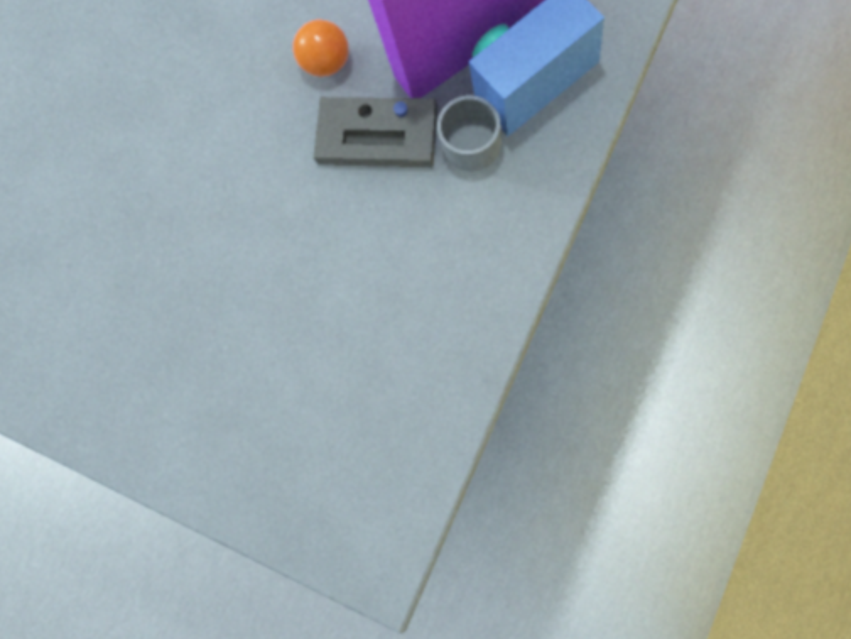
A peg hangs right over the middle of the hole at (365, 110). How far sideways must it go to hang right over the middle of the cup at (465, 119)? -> 8.4 cm
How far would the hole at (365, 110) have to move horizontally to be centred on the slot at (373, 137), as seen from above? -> 2.3 cm
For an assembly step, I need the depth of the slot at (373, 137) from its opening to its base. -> 1.1 cm
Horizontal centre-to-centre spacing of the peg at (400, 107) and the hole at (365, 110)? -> 2.8 cm
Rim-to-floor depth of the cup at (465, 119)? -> 3.4 cm
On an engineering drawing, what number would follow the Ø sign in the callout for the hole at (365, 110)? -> 1.1 cm
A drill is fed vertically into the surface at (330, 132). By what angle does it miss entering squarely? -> 0 degrees
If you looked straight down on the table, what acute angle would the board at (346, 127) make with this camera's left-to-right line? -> 4 degrees
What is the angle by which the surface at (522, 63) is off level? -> 0 degrees
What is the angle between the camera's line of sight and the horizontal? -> 76 degrees
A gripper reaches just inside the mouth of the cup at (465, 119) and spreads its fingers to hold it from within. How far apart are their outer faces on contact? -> 4.0 cm
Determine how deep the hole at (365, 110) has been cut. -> 1.3 cm
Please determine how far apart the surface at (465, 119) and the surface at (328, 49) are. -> 11.5 cm
